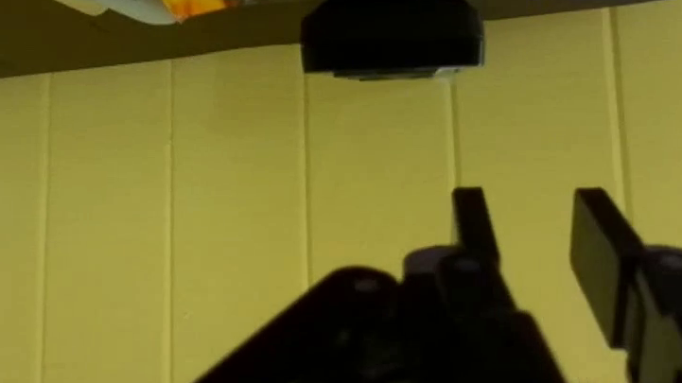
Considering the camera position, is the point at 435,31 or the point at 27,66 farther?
the point at 27,66

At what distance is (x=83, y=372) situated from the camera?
1.336ft

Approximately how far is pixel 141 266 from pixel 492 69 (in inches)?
8.69

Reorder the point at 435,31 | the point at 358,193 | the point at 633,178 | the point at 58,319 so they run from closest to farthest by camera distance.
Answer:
the point at 435,31 → the point at 633,178 → the point at 358,193 → the point at 58,319

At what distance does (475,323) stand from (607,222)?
5.7 centimetres

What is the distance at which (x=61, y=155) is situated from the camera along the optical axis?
1.393ft

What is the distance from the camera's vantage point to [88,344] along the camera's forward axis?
40.8cm

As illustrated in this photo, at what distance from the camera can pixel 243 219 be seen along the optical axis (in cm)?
38.4

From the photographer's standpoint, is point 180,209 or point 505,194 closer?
point 505,194

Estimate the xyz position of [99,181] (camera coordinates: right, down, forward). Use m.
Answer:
(-0.138, -0.007, 0.415)

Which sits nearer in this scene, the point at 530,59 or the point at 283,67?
the point at 530,59

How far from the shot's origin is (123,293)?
1.326 ft

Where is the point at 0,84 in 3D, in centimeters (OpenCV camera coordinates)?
(-20.6, -6.6, 44.2)

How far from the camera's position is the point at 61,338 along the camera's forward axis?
0.41m

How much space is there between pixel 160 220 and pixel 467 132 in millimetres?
178

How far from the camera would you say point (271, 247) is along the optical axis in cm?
37.7

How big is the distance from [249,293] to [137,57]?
0.459 feet

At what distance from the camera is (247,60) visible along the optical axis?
15.32 inches

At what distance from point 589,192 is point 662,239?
18.3 cm

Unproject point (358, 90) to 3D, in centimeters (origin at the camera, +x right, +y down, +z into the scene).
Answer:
(1.0, -5.4, 36.7)

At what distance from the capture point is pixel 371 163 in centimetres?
36.3

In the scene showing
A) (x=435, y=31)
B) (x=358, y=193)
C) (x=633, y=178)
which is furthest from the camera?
(x=358, y=193)

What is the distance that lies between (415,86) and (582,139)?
0.09 meters
